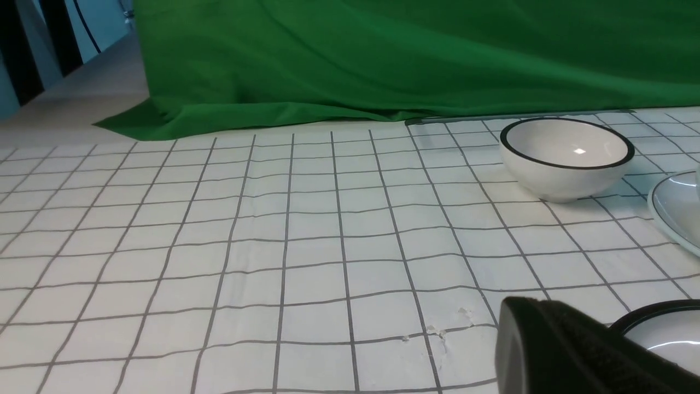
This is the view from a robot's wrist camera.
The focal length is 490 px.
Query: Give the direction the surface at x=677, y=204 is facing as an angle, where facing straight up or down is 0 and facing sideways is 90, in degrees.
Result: 14
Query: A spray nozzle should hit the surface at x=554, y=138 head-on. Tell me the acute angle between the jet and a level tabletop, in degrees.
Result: 40
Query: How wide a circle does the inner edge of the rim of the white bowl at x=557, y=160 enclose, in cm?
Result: 10.4
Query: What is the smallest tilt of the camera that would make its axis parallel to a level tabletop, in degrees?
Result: 31
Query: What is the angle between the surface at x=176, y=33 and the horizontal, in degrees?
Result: 89
